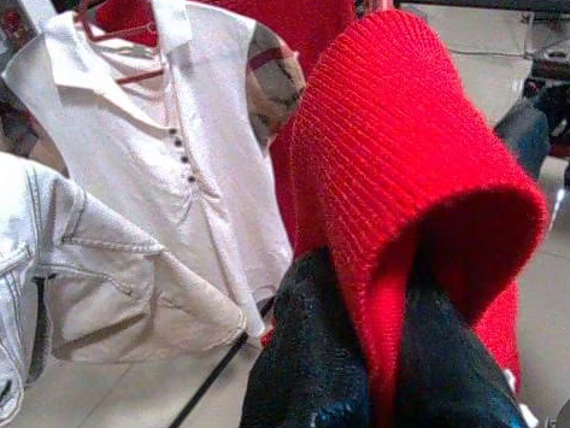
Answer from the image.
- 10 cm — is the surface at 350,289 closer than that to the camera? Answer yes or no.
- yes
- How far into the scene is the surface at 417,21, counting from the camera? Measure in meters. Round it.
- The range from the camera to the surface at 417,21 is 0.08 m.
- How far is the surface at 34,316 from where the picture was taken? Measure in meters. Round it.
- The z-distance from the camera to the surface at 34,316 is 0.50 m.
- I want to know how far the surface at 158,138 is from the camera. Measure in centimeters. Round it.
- Seen from the camera, the surface at 158,138 lies at a depth of 68 cm.
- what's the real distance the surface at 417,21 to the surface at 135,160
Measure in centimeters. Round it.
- The 3D distance between the surface at 417,21 and the surface at 135,160 comes to 64 cm.
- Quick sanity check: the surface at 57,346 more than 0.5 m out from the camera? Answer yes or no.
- yes
